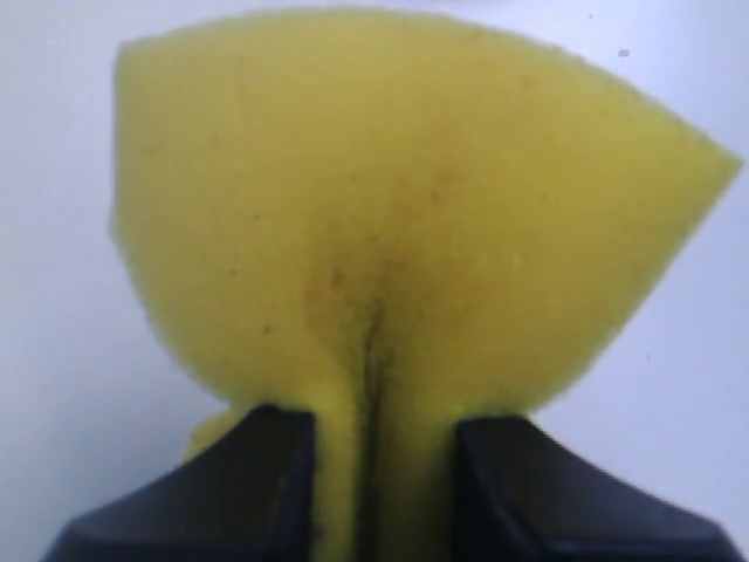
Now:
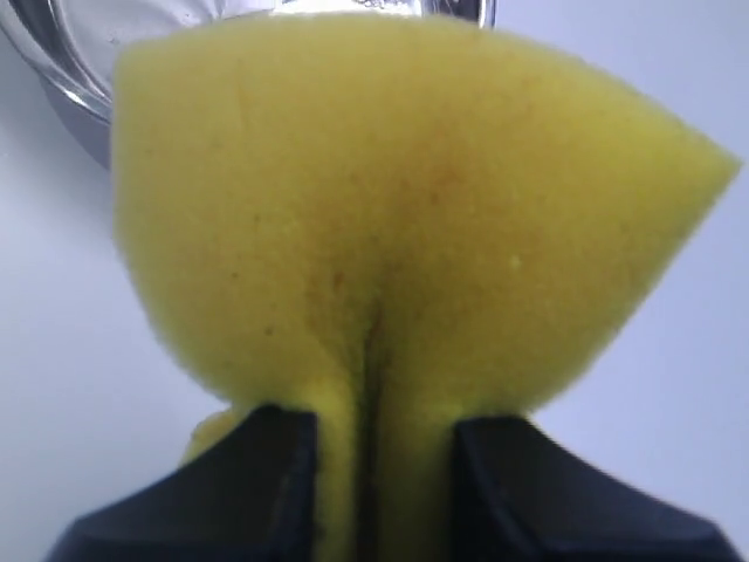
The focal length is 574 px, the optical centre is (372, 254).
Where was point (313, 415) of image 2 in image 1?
moved
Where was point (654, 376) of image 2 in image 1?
out of view
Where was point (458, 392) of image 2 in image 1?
moved
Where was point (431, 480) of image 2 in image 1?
moved
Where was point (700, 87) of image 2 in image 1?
out of view
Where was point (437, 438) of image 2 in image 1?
moved
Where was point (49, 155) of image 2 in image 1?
out of view
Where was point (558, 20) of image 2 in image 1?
out of view
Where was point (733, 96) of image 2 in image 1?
out of view
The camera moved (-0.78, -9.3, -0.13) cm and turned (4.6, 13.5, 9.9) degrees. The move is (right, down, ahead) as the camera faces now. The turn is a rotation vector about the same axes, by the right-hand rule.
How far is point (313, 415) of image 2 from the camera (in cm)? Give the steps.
Same point in image 1: it moved, so can't triangulate
Depth ≈ 9.2 cm
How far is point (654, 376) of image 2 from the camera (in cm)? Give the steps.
Same point in image 1: out of view, so can't triangulate
Depth ≈ 31.0 cm
